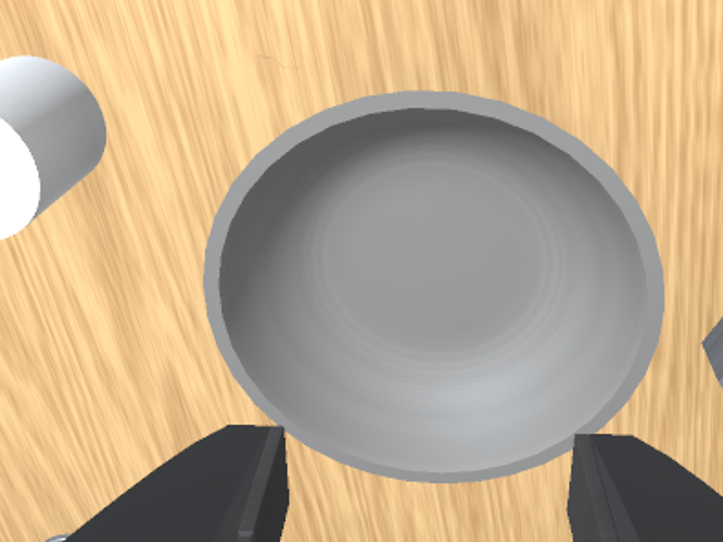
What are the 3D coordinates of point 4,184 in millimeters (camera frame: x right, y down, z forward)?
(-62, -15, 135)

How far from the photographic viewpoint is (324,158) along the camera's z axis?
140 mm

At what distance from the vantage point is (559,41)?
134 millimetres

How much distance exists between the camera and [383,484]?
0.640 ft

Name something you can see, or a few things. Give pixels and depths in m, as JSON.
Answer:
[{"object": "bowl", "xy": [434, 286], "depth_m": 0.159}]

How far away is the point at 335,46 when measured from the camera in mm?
140

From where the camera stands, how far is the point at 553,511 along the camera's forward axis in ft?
0.629

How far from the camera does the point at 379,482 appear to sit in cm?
19.5

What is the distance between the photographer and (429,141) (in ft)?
0.459

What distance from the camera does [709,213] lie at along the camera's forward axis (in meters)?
0.146
